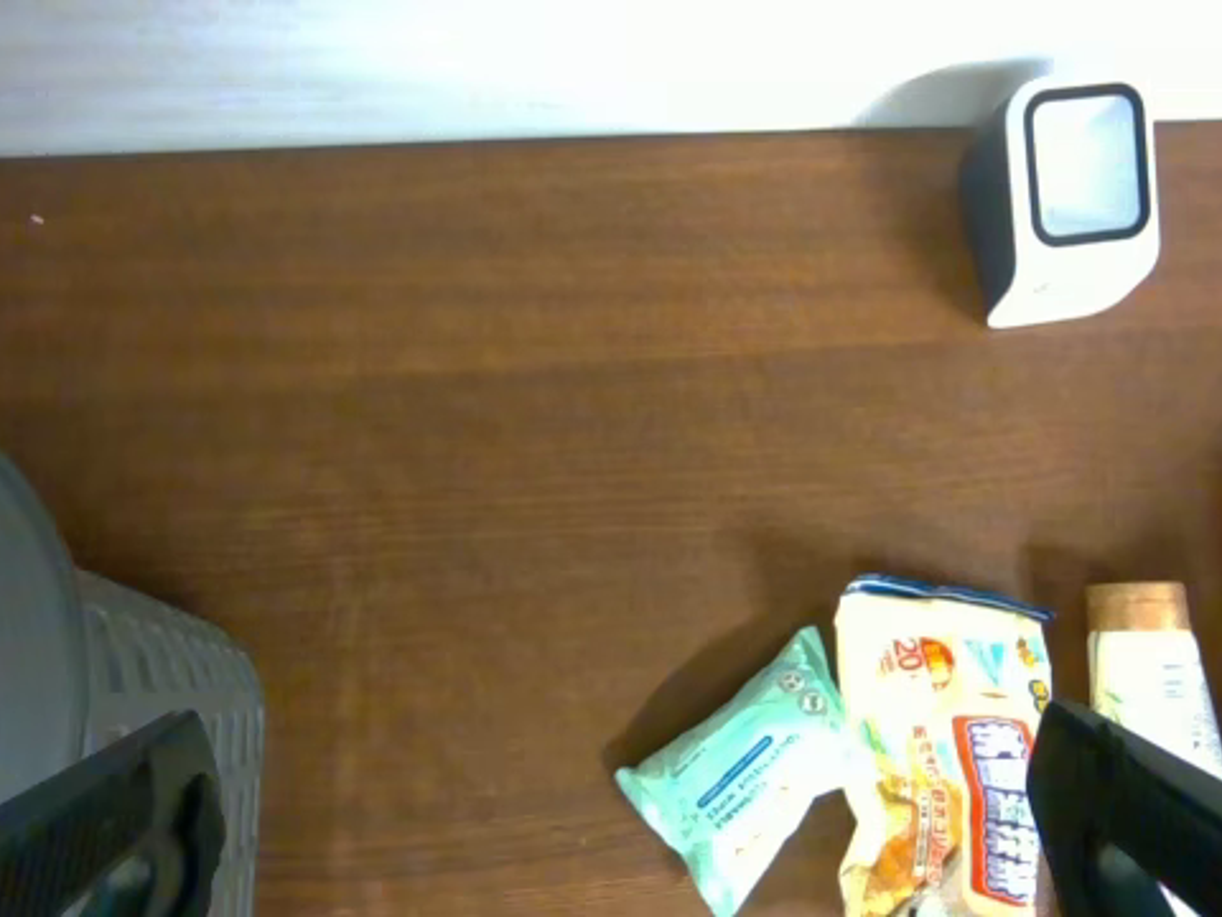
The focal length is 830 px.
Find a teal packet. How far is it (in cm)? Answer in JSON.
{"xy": [724, 788], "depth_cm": 41.3}
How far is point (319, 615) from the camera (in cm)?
44.4
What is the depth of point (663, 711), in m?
0.447
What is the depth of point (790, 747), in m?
0.413
